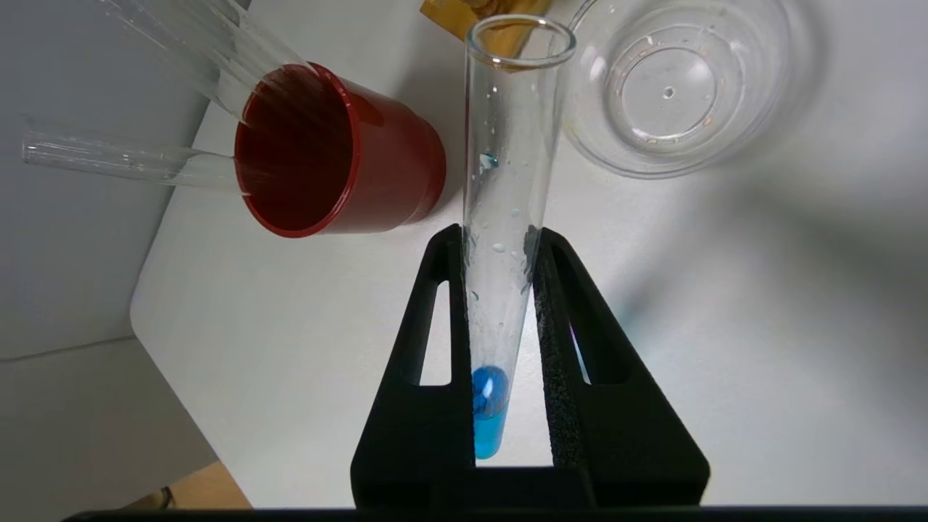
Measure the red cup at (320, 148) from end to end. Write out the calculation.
Real span ≈ 11.2 cm
Opposite edges: (235, 155), (439, 140)
Apparent span = sqrt((439 - 235)^2 + (155 - 140)^2) = 205 px
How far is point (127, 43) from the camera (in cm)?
32.6
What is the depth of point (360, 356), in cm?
32.8
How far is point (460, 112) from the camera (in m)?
0.28
